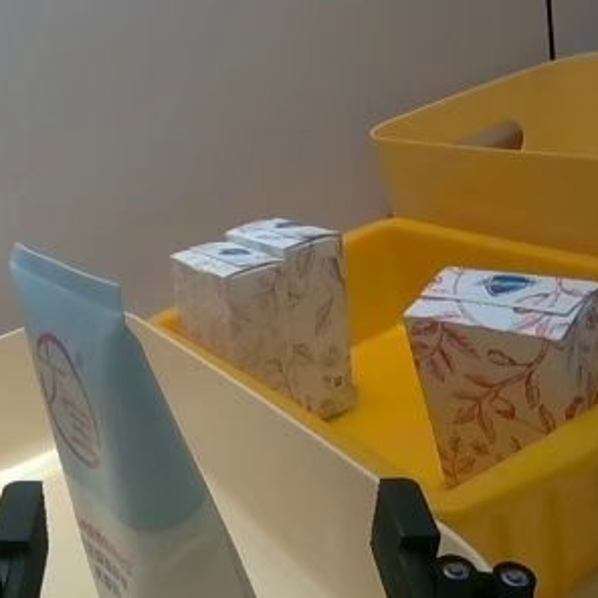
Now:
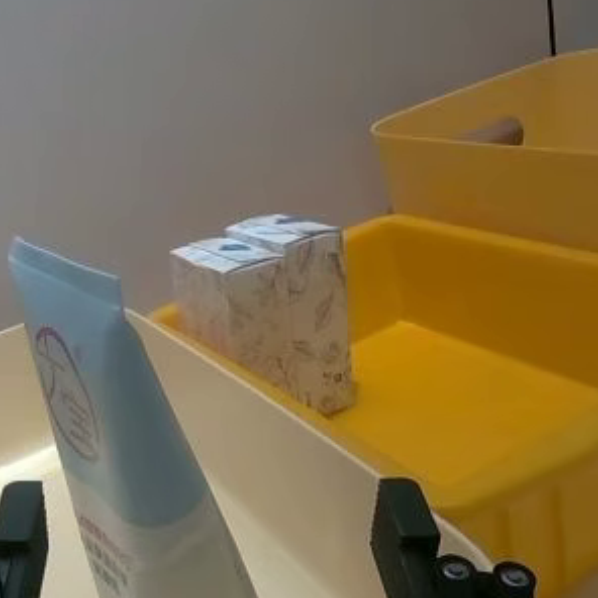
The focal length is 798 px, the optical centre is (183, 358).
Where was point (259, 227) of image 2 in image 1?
[259, 231]
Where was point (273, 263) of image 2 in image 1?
[273, 267]
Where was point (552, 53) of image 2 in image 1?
[551, 57]
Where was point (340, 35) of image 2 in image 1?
[339, 39]
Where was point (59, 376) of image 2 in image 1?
[60, 381]
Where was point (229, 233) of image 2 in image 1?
[229, 237]
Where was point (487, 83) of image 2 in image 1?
[486, 87]
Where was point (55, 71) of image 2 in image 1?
[55, 76]
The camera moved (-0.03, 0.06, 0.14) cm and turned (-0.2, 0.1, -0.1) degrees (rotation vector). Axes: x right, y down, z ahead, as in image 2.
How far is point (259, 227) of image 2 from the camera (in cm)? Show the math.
In image 1: (259, 231)
Lens distortion: small
Corrected for the turn = (259, 231) rotated by (0.2, -0.1, 0.1) degrees = (258, 228)
Parallax in x = 258 - 259 = -1 px, too small to triangulate
Estimated depth ≈ 41.5 cm
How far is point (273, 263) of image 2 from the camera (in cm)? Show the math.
In image 1: (273, 267)
Lens distortion: small
Corrected for the turn = (273, 267) rotated by (0.2, -0.1, 0.1) degrees = (272, 264)
Parallax in x = 272 - 273 = -1 px, too small to triangulate
Estimated depth ≈ 37.7 cm
